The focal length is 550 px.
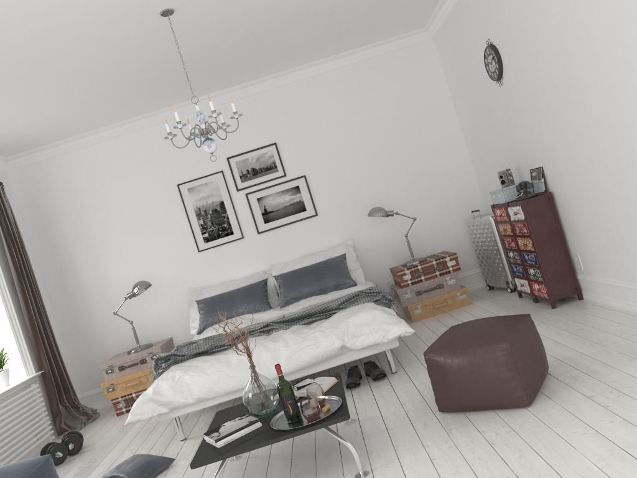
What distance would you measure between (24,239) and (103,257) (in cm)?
87

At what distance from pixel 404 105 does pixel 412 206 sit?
1168 millimetres

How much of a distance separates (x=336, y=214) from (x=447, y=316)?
5.70 ft

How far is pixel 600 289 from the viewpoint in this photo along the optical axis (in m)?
4.27

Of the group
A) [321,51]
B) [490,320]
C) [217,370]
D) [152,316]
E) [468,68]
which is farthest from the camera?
[152,316]

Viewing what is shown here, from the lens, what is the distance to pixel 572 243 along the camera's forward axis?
450 cm

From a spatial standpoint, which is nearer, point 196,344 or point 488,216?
point 196,344

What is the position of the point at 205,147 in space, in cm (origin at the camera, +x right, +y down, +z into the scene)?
(-81, -65, 394)

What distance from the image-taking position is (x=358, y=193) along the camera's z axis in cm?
635

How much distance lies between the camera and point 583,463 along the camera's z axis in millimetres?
2225

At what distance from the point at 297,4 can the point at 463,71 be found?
2.07 meters

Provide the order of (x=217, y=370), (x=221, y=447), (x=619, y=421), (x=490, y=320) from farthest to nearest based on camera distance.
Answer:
(x=217, y=370) → (x=490, y=320) → (x=221, y=447) → (x=619, y=421)

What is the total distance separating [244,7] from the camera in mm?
4284

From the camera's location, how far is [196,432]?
13.9 ft

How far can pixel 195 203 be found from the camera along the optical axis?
6.31 metres

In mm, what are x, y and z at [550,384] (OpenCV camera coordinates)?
(1299, 814, 3092)

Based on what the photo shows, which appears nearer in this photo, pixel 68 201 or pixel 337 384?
pixel 337 384

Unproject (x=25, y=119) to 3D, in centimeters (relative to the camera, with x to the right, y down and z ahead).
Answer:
(-276, -113, 520)

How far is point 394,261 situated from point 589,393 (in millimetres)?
3621

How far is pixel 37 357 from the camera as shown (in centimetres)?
560

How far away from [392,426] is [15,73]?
373 centimetres

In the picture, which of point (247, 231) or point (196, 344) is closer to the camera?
point (196, 344)

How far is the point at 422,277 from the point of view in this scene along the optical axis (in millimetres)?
5663
